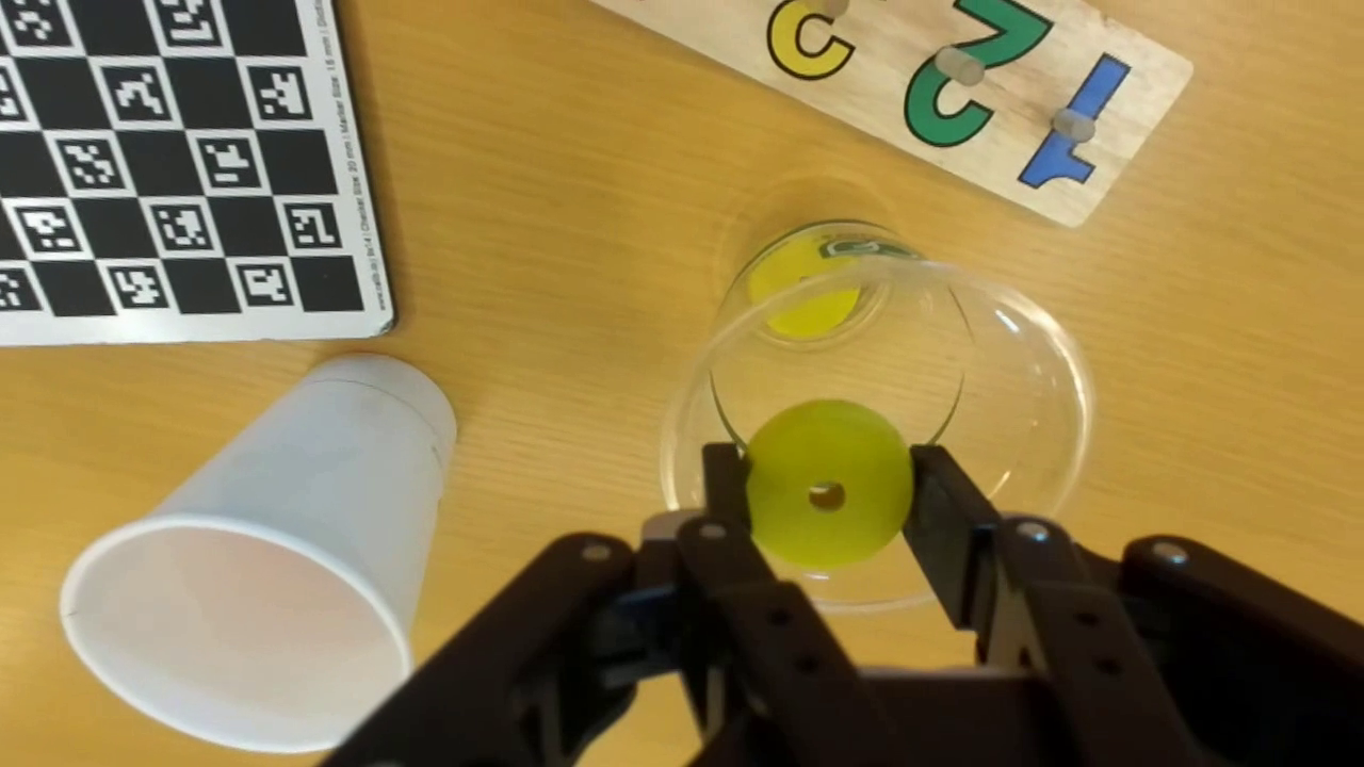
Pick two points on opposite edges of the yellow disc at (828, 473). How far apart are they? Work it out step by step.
True size ~ 3.7 cm
Endpoints: (825, 399), (833, 568)
Size in the image = sqrt((833 - 825)**2 + (568 - 399)**2) = 169 px
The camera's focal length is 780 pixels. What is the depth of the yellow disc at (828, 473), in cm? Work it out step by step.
Distance = focal length * true size / size in the image = 780 * 3.7 / 169 = 17.1 cm
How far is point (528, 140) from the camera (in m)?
0.243
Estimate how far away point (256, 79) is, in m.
0.225
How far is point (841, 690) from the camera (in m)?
0.084
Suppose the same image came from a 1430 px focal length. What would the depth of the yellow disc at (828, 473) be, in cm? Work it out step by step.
Distance = focal length * true size / size in the image = 1430 * 3.7 / 169 = 31.3 cm
